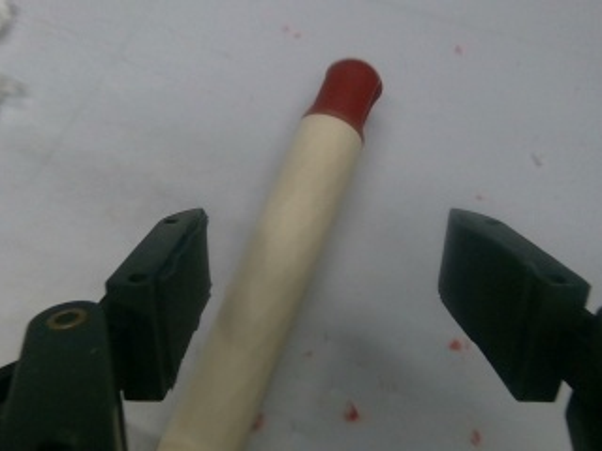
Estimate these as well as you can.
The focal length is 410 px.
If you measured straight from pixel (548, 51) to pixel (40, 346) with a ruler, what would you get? I'd say 8.5 inches.
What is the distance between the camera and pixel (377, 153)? Somewhere near 6.2 inches.
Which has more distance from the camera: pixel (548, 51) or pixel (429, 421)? The more distant is pixel (548, 51).
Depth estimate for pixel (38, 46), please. It's about 6.5 inches away.
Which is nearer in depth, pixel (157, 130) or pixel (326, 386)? That's pixel (326, 386).
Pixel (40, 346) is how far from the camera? I'd say 2.3 inches.
